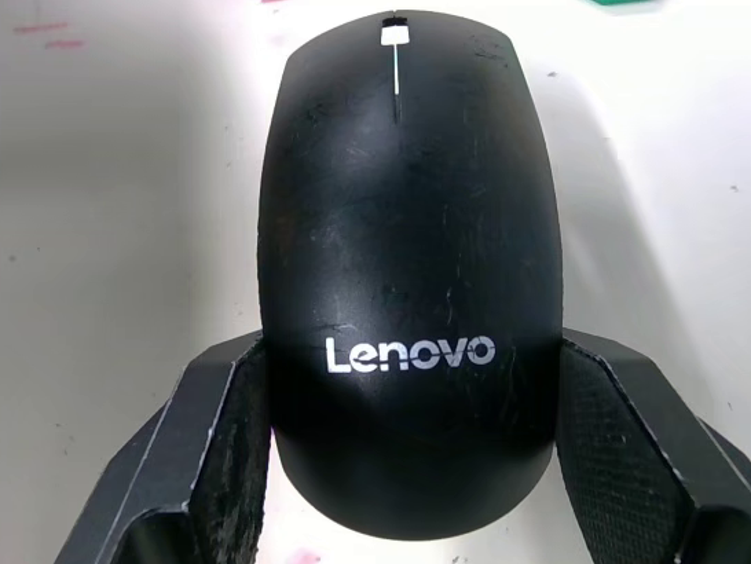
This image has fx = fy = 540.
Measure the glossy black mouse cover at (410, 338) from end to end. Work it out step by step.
Physical span: about 9.7 cm
Edge pixels: (410, 11), (410, 538)
Span in the image = 538 - 11 = 527 px
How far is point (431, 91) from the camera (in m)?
0.094
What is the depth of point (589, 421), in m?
0.077
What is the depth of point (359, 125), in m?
0.092
